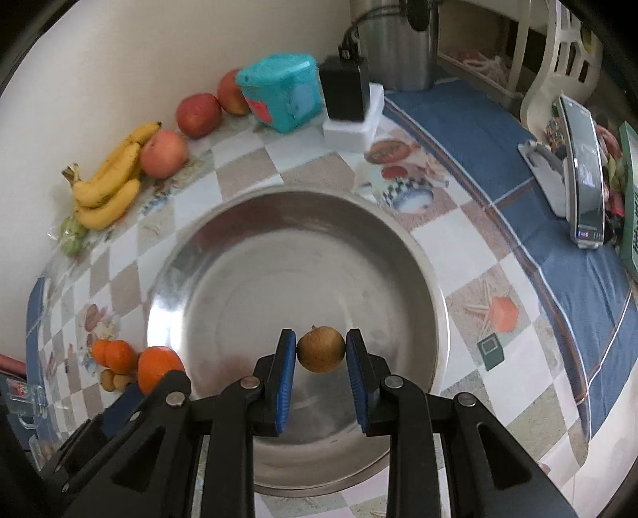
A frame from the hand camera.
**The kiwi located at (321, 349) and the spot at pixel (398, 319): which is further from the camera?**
The spot at pixel (398, 319) is further away.

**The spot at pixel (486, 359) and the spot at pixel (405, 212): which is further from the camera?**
The spot at pixel (405, 212) is further away.

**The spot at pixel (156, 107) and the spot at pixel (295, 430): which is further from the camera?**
The spot at pixel (156, 107) is further away.

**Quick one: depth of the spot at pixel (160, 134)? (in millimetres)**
The depth is 236 millimeters.

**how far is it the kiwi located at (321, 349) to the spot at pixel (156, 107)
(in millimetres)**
456 millimeters

